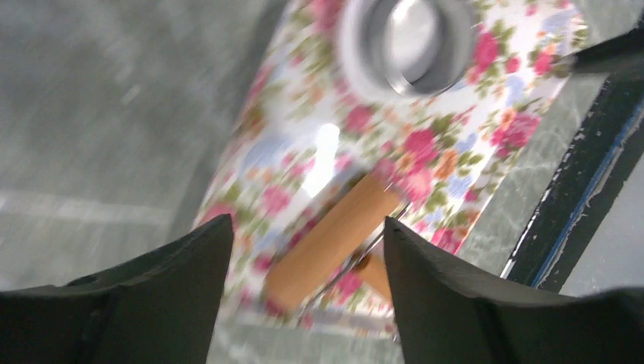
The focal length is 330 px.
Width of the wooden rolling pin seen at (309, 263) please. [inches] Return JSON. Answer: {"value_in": 1.2}
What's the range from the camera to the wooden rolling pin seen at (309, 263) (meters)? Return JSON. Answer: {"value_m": 0.215}
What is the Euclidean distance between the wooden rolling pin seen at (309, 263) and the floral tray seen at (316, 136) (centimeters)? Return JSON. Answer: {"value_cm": 8.3}
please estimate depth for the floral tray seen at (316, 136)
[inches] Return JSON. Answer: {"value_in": 8.3}
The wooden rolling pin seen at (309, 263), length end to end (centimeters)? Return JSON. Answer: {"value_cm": 10.5}
